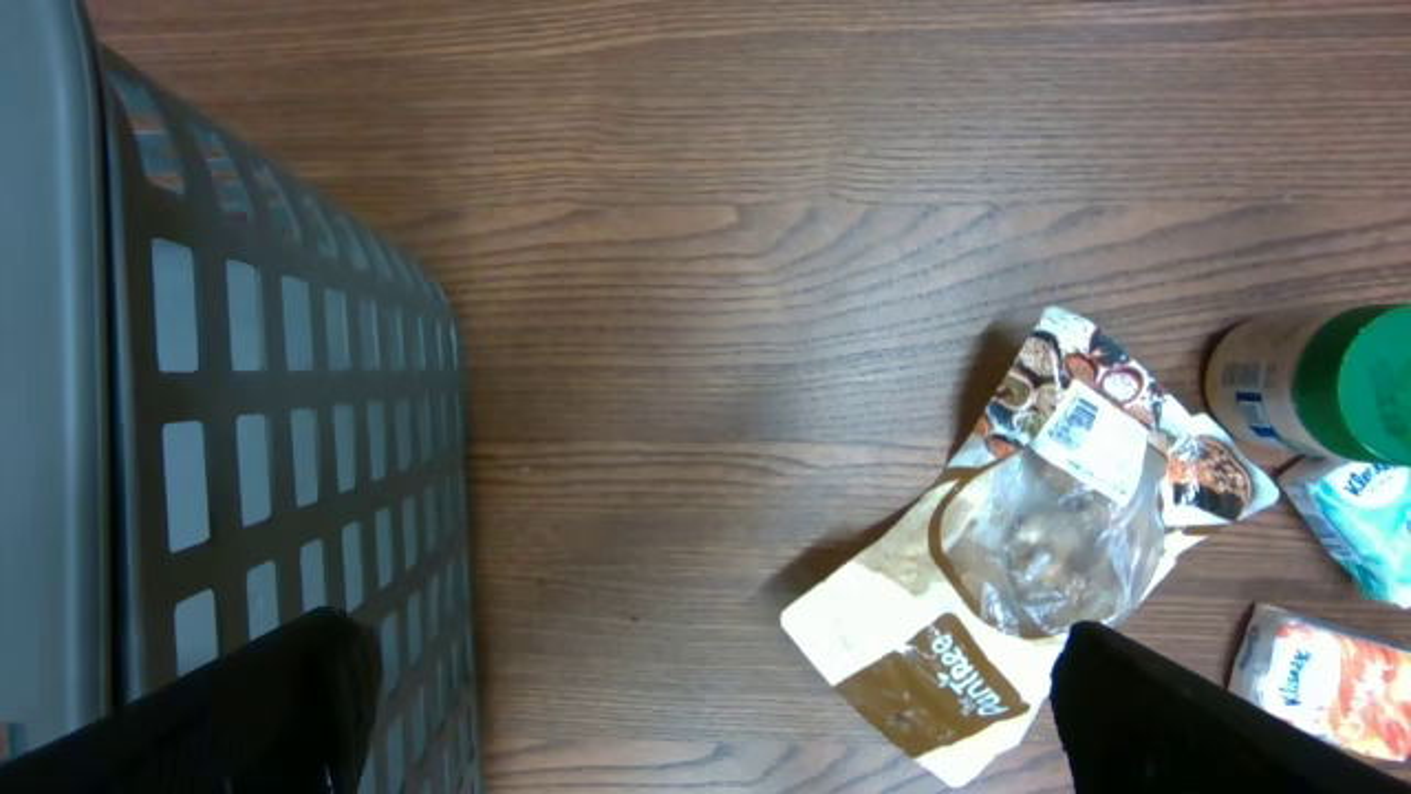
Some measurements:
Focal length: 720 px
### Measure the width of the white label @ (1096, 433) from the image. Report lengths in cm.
The white label @ (1096, 433): about 4.8 cm.

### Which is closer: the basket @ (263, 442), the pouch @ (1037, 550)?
The basket, I think.

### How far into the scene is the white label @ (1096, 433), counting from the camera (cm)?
I'd say 31.9 cm.

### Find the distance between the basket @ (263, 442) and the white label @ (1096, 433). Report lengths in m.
Just about 0.317 m.

